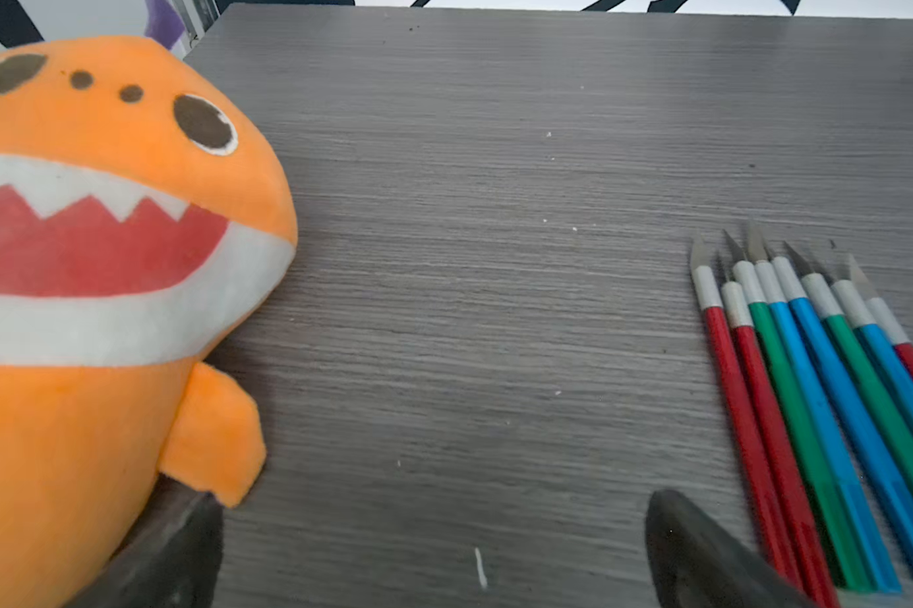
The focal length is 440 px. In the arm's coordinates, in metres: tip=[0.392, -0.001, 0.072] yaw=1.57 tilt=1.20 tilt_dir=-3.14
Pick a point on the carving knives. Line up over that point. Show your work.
Carving knives: pixel (849, 423)
Going straight down, the gripper lands at: (432, 572)
Offset right in the image ≈ 0.151 m
Offset up in the image ≈ 0.040 m
Image right, in the arm's axes = (cos(yaw), sin(yaw)) = (cos(1.57), sin(1.57)) = (0.001, 1.000)
Image up, in the arm's axes = (-sin(yaw), cos(yaw)) = (-1.000, 0.001)
Move = offset right × image right + offset up × image up = 0.151 × (0.001, 1.000) + 0.040 × (-1.000, 0.001) = (-0.040, 0.151) m
New position = tip + move = (0.392, -0.001) + (-0.040, 0.151) = (0.352, 0.150) m
Length of the move = √((-0.040)² + 0.151²) = 0.156 m
Lined up to begin with (within 0.02 m)? 0.156 ≥ 0.02, so no
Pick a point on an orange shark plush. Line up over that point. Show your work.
Orange shark plush: pixel (43, 273)
Going straight down, the gripper lands at: (432, 572)
Offset right in the image ≈ -0.100 m
Offset up in the image ≈ 0.052 m
Image right, in the arm's axes = (cos(yaw), sin(yaw)) = (cos(1.57), sin(1.57)) = (0.001, 1.000)
Image up, in the arm's axes = (-sin(yaw), cos(yaw)) = (-1.000, 0.001)
Move = offset right × image right + offset up × image up = -0.100 × (0.001, 1.000) + 0.052 × (-1.000, 0.001) = (-0.052, -0.100) m
New position = tip + move = (0.392, -0.001) + (-0.052, -0.100) = (0.340, -0.101) m
Length of the move = √((-0.052)² + (-0.100)²) = 0.113 m
Lined up to begin with (within 0.02 m)? 0.113 ≥ 0.02, so no
